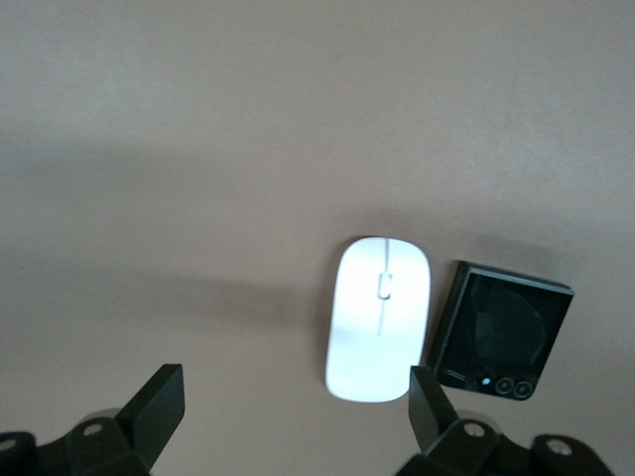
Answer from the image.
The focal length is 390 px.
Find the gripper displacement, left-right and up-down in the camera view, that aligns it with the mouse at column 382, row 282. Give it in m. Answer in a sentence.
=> Depth aside, aligning with the mouse needs a move of 0.047 m right and 0.033 m up.
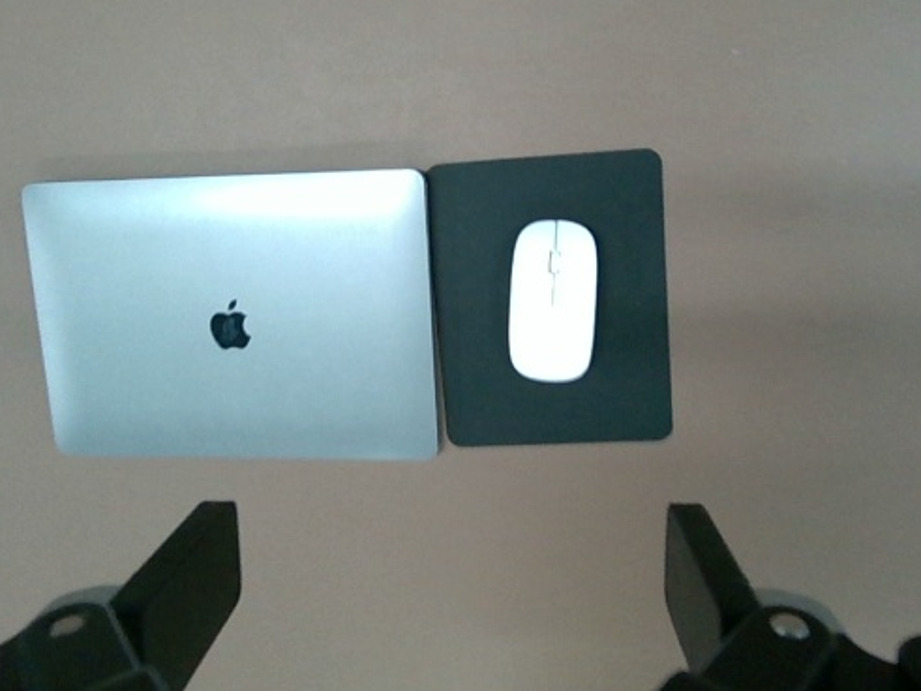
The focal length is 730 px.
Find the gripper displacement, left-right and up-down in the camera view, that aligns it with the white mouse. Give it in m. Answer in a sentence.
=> Depth aside, aligning with the white mouse needs a move of 0.047 m right and 0.007 m up.
